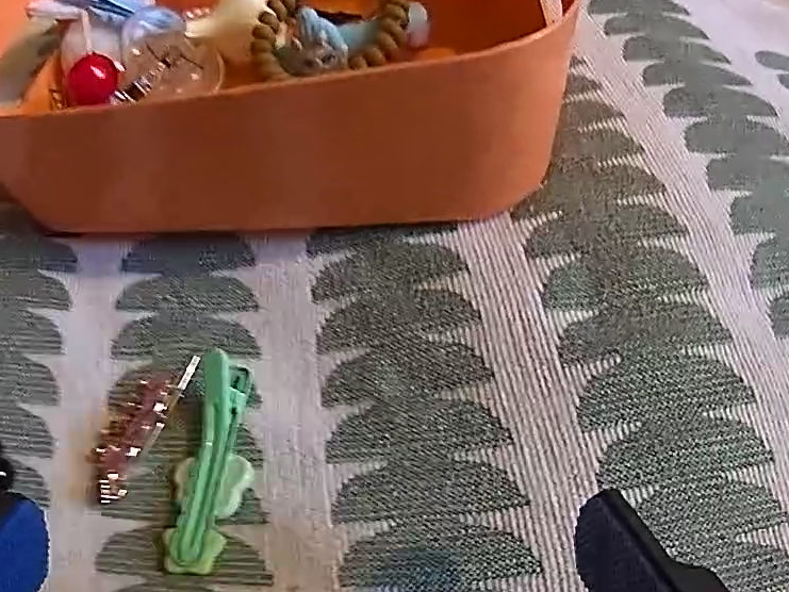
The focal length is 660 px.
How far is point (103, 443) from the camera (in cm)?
17.6
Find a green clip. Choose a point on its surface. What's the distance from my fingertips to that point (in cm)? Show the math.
Where the fingertips would meet: at (317, 496), depth ≈ 12.9 cm
Green clip: at (213, 483), depth ≈ 16.0 cm
Forward = object depth − fingertip depth = 16.0 − 12.9 = 3.1 cm
Right of the fingertips ≈ -2.6 cm
Down from the fingertips ≈ 0.6 cm
Straight-line distance = √(forward² + right² + down²) = √(3.1² + (-2.6)² + 0.6²) = 4.1 cm
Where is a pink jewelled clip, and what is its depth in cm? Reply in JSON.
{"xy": [130, 430], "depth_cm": 16.9}
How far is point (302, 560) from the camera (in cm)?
15.0
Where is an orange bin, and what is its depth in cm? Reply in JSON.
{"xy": [431, 137], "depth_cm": 15.5}
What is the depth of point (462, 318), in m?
0.17
